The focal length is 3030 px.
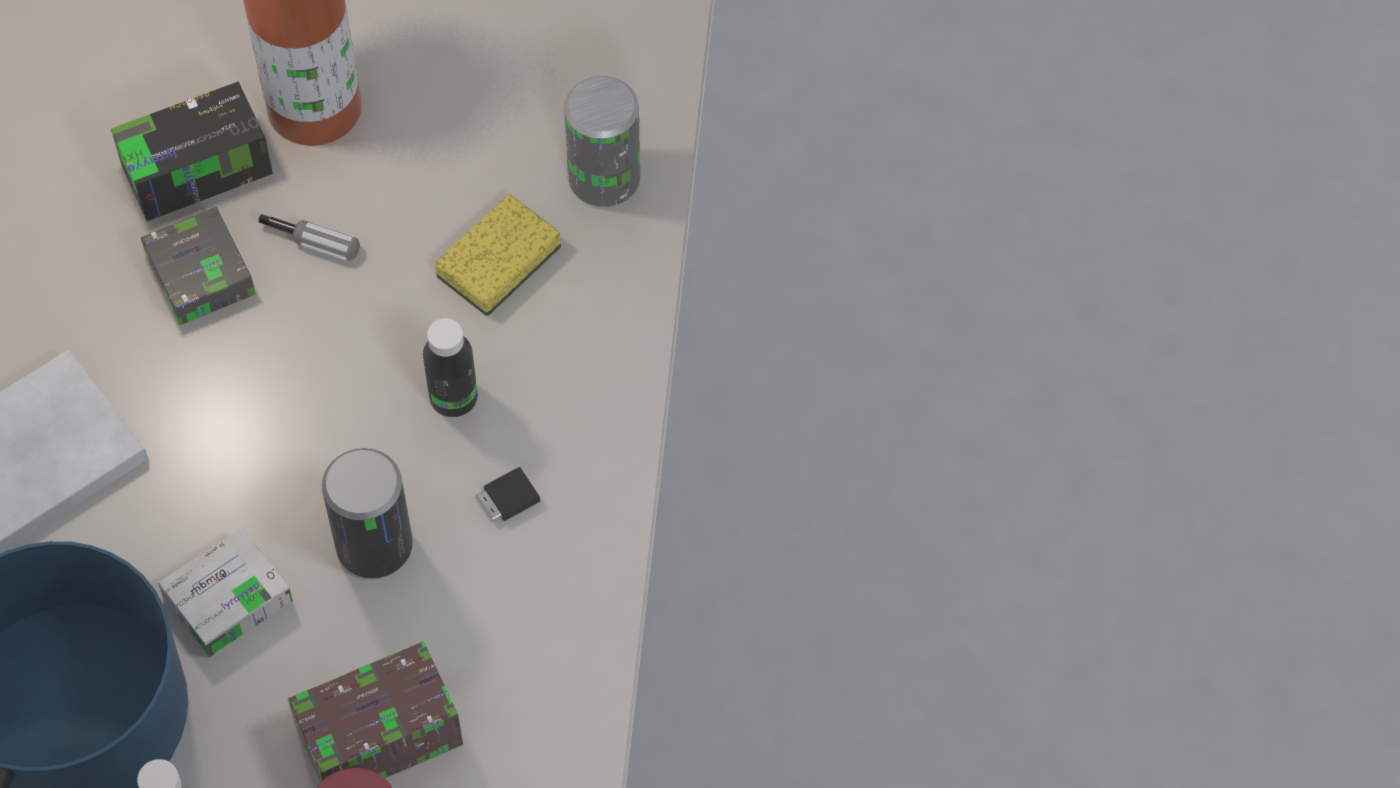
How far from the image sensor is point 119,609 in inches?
100.67

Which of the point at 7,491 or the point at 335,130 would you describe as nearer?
the point at 7,491

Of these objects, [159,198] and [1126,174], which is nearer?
[159,198]

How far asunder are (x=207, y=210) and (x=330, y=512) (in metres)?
0.373

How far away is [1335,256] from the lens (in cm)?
377.9

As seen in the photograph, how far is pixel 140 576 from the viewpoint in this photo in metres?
2.453

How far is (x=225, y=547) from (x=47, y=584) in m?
0.150

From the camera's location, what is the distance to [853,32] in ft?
12.917

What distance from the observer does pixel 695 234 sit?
12.431 ft

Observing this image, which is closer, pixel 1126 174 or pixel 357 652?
pixel 357 652

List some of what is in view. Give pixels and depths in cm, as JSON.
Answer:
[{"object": "bottle", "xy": [449, 369], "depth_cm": 258.4}]

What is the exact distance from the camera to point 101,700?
2521 millimetres

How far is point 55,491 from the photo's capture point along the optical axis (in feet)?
8.515

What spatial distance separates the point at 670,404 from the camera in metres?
3.673

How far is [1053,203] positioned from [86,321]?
4.931 feet

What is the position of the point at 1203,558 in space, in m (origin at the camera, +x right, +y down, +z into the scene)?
(0.595, 0.195, 3.579)

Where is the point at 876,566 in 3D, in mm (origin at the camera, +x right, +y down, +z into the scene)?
(208, 204, 3571)

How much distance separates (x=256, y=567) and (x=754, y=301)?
51.02 inches
